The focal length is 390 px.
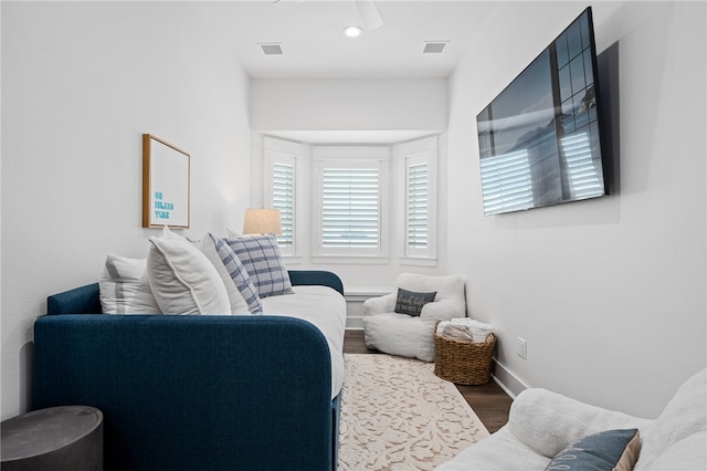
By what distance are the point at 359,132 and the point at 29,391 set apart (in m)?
3.70

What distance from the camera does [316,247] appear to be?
16.1 feet

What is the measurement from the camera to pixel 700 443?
0.56 m

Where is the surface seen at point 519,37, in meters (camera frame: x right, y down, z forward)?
(1.07, -1.28, 2.53)

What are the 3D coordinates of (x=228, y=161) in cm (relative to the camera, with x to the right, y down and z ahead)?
(-117, -68, 366)

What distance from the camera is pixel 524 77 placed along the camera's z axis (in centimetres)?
219

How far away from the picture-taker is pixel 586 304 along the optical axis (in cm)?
180

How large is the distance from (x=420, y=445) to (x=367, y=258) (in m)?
3.03

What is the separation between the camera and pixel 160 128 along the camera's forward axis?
7.63 feet

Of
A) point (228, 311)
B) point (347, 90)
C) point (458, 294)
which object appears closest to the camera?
point (228, 311)

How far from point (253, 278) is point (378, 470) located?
1.49 m

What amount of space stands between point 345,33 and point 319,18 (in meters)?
0.32

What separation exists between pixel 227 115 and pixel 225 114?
0.03 meters

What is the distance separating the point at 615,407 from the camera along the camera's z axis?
1598 mm

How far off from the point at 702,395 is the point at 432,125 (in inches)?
152

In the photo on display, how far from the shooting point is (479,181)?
3.25 m

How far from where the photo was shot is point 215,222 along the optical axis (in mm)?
3359

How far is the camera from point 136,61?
2.04m

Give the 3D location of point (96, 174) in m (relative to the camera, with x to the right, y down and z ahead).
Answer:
(-1.14, -0.27, 1.74)

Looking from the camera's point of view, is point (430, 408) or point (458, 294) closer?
point (430, 408)

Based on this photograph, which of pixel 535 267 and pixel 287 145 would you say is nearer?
pixel 535 267

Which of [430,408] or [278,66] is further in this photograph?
[278,66]

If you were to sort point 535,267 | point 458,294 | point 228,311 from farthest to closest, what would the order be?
1. point 458,294
2. point 535,267
3. point 228,311
